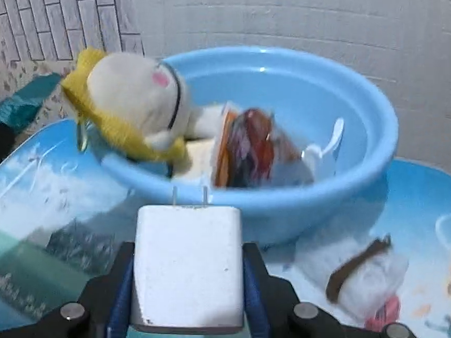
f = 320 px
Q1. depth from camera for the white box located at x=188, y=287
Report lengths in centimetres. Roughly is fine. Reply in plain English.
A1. The white box located at x=188, y=287 sits 10 cm from the camera.

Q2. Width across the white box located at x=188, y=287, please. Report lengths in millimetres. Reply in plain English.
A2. The real-world width of the white box located at x=188, y=287 is close to 36 mm.

